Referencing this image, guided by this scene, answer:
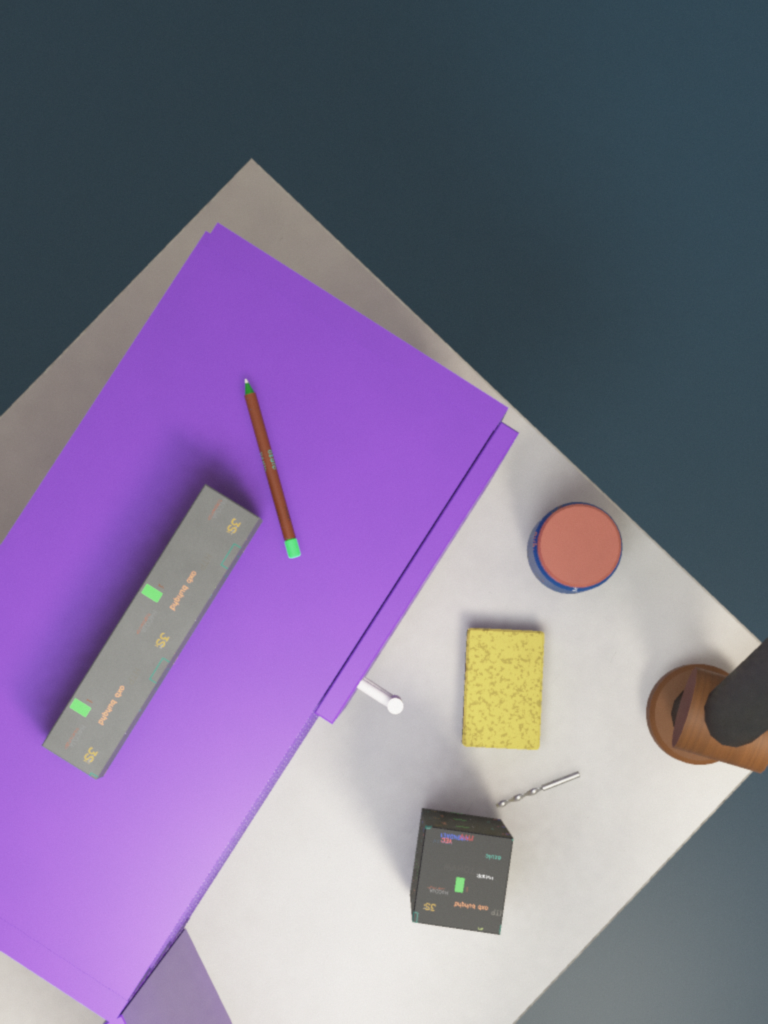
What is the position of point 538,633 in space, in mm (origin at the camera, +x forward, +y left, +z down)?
(1907, -129, 101)

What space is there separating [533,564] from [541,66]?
1.16 meters

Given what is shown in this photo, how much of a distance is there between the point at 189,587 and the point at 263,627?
2.53 inches

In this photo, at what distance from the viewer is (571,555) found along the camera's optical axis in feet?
6.00

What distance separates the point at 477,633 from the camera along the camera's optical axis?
6.256 feet

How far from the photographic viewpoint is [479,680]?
6.248ft

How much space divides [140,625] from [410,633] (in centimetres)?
53.1

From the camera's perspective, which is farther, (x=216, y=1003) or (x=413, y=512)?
(x=216, y=1003)

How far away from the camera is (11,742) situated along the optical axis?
1468mm

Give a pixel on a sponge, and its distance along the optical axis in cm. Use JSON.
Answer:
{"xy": [503, 689], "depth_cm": 190.4}

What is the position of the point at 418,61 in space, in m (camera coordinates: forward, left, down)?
(2.870, -0.043, -0.565)

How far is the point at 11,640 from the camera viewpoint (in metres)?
1.47

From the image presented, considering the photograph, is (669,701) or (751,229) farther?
(751,229)

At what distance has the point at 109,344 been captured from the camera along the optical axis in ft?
6.39

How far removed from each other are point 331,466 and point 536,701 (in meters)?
0.49

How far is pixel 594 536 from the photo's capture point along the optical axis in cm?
182.9

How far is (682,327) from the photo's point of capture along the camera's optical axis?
112.13 inches

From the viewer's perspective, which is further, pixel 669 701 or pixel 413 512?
pixel 669 701
